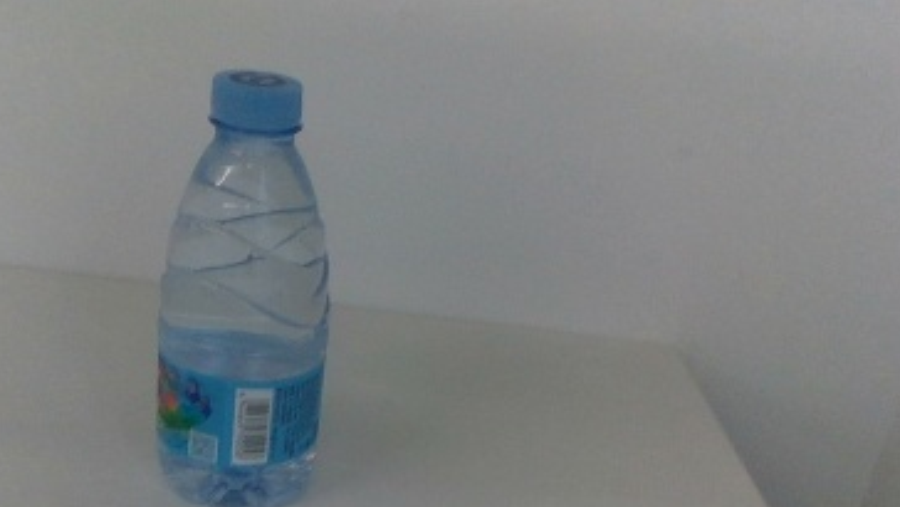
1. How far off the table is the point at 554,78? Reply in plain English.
It's 15.0 centimeters up.
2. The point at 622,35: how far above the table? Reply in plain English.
It's 17.5 centimeters up.
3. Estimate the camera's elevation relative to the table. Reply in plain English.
The camera is at 24.5 centimeters.
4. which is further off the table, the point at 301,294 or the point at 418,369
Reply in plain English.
It's the point at 301,294.
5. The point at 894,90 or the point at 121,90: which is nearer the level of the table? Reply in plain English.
The point at 121,90 is lower.
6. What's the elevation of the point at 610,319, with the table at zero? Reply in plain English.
Its height is 1.7 centimeters.
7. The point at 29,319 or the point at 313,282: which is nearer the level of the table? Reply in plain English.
The point at 29,319 is lower.
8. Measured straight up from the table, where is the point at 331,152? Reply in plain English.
It's 9.6 centimeters up.
